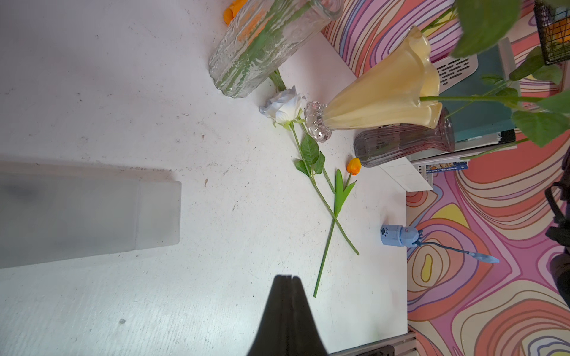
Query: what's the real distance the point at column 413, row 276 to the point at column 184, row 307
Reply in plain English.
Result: Best guess: 32.4 in.
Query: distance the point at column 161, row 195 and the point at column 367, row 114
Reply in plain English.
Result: Close to 13.3 in.
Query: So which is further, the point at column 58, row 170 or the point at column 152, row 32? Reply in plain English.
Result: The point at column 152, row 32 is further.
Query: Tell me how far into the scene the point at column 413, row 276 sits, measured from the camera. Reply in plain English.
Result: Around 29.9 in.
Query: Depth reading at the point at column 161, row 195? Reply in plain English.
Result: Roughly 8.9 in.
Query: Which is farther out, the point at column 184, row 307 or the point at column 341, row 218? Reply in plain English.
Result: Farther: the point at column 341, row 218
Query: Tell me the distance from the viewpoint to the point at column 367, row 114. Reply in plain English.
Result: I'd estimate 14.0 in.
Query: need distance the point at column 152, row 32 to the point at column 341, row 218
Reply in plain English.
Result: I get 18.8 in.
